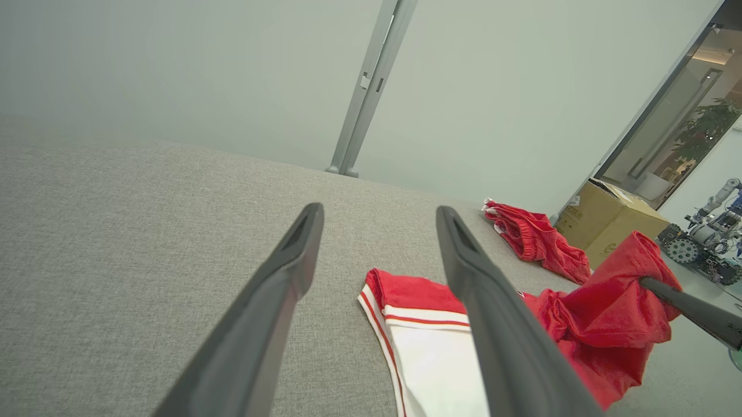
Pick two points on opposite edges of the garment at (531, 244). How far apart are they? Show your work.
Actual size ~ 6.2 cm
Edges: (519, 257), (550, 225)
Apparent size = sqrt((550 - 519)**2 + (257 - 225)**2) = 45 px
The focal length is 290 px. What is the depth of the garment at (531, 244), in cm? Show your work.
Depth = focal length * actual size / apparent size = 290 * 6.2 / 45 = 40.0 cm
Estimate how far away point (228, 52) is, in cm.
52.9
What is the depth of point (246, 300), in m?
0.069
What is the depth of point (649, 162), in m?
2.599
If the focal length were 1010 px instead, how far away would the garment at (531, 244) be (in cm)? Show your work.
Depth = focal length * actual size / apparent size = 1010 * 6.2 / 45 = 139.2 cm
